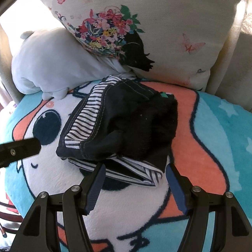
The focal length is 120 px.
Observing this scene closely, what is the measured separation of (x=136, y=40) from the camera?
0.146m

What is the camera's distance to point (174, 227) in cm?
10.4

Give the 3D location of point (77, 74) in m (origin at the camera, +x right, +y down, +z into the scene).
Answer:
(-0.117, -0.122, 0.249)

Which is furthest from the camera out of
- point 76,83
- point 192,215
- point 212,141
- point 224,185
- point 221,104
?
point 76,83

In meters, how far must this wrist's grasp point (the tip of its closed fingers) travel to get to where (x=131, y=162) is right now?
0.018

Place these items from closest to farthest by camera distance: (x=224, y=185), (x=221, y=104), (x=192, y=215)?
(x=192, y=215), (x=224, y=185), (x=221, y=104)

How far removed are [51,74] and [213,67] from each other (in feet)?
1.228

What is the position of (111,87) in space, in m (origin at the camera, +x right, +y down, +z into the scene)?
(-0.021, -0.056, 0.167)

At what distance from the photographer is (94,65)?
0.244 metres

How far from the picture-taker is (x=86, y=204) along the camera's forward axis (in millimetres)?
59

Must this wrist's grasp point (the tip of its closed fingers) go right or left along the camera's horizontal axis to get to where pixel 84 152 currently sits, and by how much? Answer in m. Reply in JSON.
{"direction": "left", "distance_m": 0.060}

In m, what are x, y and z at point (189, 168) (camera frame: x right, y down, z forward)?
(0.093, 0.062, 0.151)

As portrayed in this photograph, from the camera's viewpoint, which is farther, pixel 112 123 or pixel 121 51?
pixel 121 51

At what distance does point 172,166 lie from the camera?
9.6cm

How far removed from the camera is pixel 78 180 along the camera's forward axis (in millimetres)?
158

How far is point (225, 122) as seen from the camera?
0.178m

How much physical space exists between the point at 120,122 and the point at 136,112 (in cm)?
2.3

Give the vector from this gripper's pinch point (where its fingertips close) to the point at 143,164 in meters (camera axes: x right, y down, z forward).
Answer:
(0.009, 0.001, 0.008)

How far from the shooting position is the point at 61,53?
20.4 cm

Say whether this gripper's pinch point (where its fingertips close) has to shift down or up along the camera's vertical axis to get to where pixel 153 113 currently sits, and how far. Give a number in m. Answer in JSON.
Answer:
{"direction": "up", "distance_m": 0.060}

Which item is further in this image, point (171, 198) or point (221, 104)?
point (221, 104)

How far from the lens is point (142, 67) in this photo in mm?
212

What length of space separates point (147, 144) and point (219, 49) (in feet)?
0.663

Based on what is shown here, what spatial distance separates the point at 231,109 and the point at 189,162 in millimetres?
184

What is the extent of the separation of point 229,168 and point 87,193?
212mm

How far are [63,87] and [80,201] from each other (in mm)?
286
